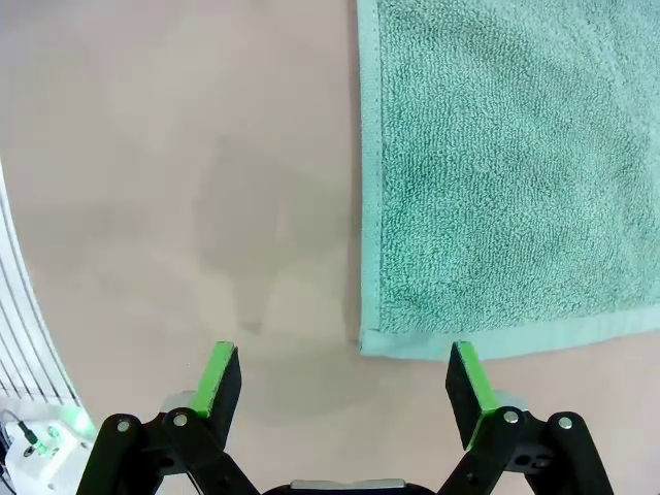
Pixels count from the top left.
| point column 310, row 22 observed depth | 11.6 centimeters |
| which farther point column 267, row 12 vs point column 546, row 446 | Point column 267, row 12 |
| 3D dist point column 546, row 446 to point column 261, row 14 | 16.6 centimeters |
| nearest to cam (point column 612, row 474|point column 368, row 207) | Point column 368, row 207 |
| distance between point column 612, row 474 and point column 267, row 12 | 42.2 centimeters |
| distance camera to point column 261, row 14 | 11.4 centimeters |
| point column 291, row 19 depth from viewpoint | 11.5 centimeters |
